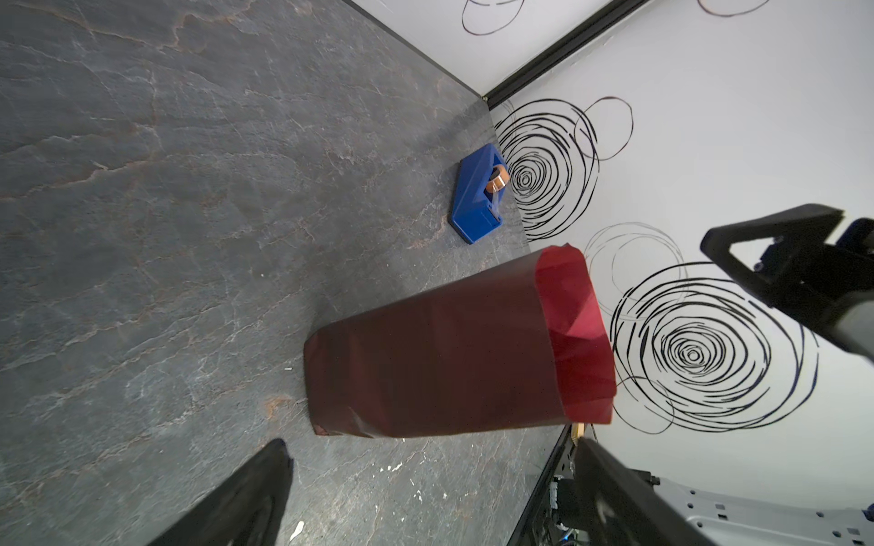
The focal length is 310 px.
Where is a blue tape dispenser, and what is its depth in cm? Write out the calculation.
Location: (476, 194)
Edges: (473, 243), (486, 144)
Size in the image = √((486 − 473)² + (243 − 144)²) = 100 px
Actual size ≈ 16.3 cm
Depth = focal length × actual size / size in the image = 310 × 16.3 / 100 = 50.5 cm
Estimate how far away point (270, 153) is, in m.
0.274
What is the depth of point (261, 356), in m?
0.226
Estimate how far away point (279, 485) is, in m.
0.088
